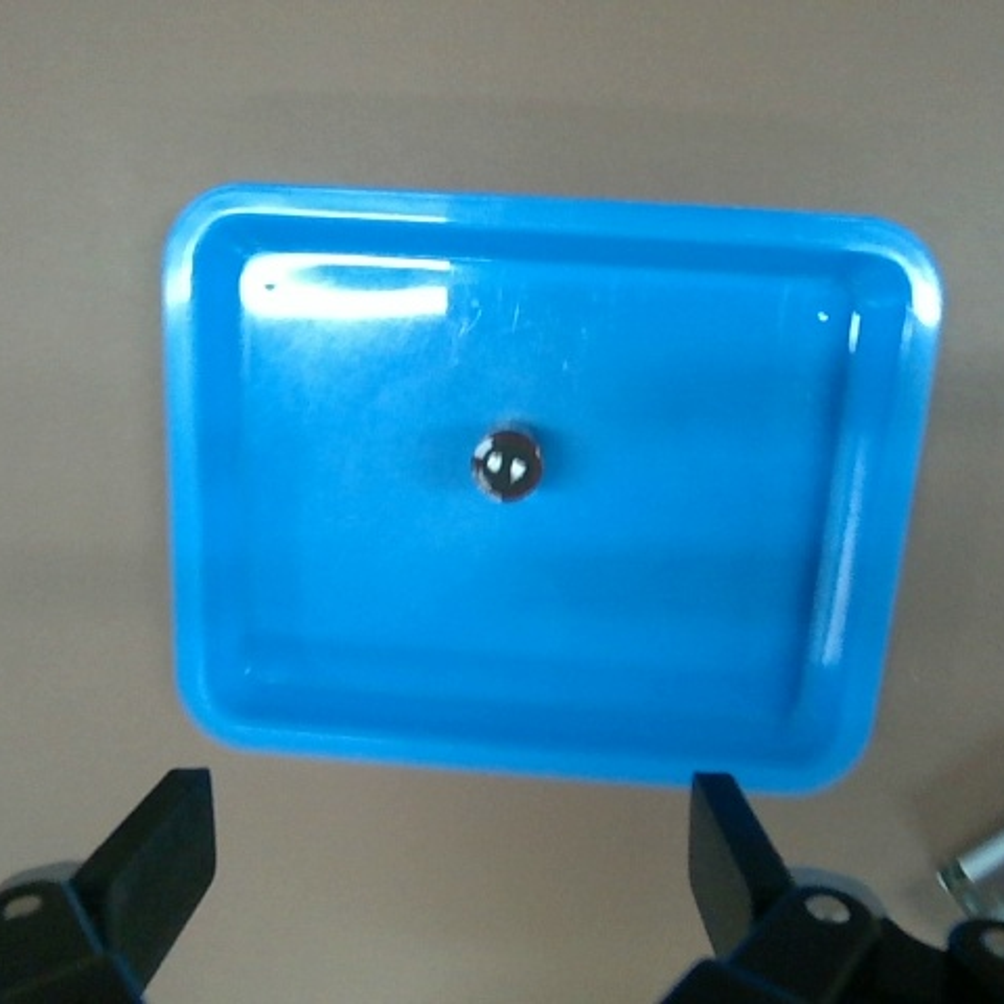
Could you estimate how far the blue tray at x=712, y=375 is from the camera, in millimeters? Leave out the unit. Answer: 378
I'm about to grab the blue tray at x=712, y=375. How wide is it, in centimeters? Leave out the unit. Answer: 33.5
